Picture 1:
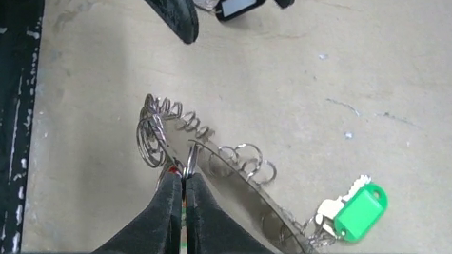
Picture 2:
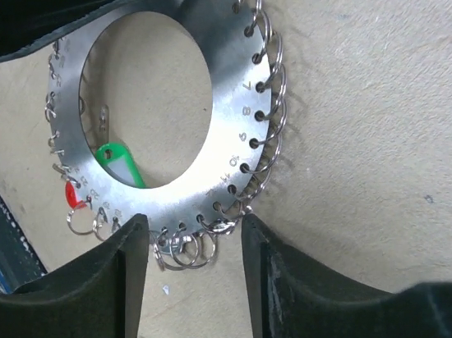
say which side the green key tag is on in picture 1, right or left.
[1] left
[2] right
2
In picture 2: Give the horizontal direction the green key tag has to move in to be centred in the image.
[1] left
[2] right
2
